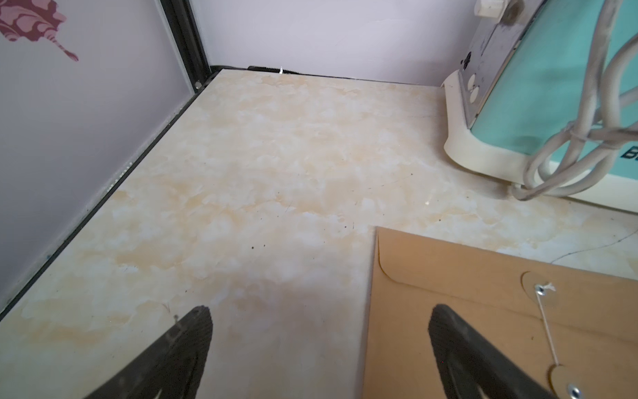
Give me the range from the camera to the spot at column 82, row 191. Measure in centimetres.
approx. 25 centimetres
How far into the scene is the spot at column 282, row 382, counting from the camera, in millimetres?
approx. 132 millimetres
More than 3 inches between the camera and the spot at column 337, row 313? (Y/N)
Y
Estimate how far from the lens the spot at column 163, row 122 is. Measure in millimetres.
approx. 356 millimetres
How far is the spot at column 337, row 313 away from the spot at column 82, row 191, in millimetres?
approx. 303 millimetres
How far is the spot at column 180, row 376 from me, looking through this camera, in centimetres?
approx. 8 centimetres
